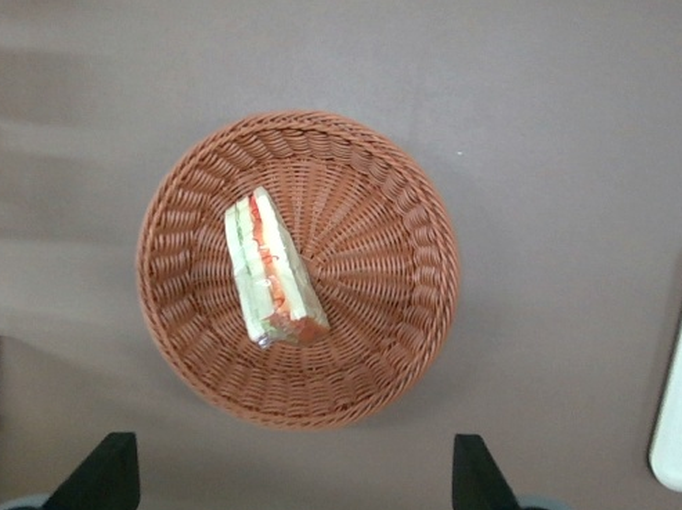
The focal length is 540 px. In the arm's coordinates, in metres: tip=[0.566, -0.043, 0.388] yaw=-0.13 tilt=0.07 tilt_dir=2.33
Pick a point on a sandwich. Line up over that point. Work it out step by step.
Sandwich: at (282, 310)
Where the gripper would land: (345, 277)
Error right in the image ≈ -0.046 m
Error up in the image ≈ -0.012 m
Image right, in the arm's axes = (cos(yaw), sin(yaw)) = (cos(-0.13), sin(-0.13)) = (0.992, -0.130)
Image up, in the arm's axes = (-sin(yaw), cos(yaw)) = (0.130, 0.992)
Move = error right × image right + error up × image up = -0.046 × (0.992, -0.130) + (-0.012) × (0.130, 0.992) = (-0.047, -0.006) m
New position = tip + move = (0.566, -0.043) + (-0.047, -0.006) = (0.519, -0.049) m
Distance to move = √((-0.047)² + (-0.006)²) = 0.047 m
Lined up before moving (within 0.02 m)? 0.047 ≥ 0.02, so no
